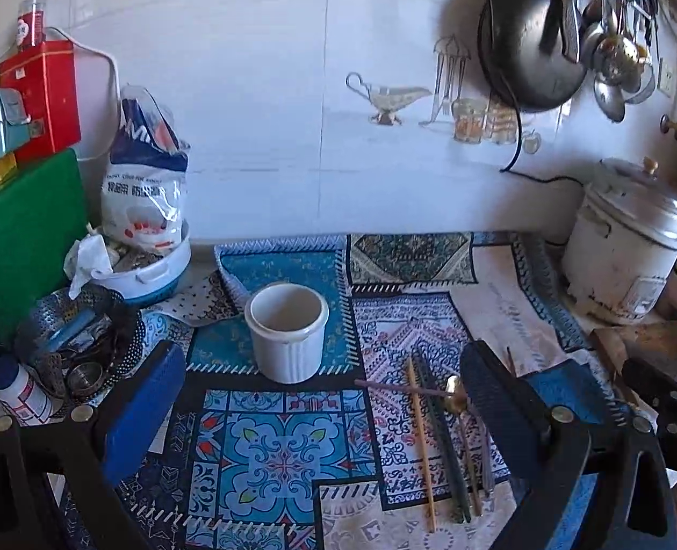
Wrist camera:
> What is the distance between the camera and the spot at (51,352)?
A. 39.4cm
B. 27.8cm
B
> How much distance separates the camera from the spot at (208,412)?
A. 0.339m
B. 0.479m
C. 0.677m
A
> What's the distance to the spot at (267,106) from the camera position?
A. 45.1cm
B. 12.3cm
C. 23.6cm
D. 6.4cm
A
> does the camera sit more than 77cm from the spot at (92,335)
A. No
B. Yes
A
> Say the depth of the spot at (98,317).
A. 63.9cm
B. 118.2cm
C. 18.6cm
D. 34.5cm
D
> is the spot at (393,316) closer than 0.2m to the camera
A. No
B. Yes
A
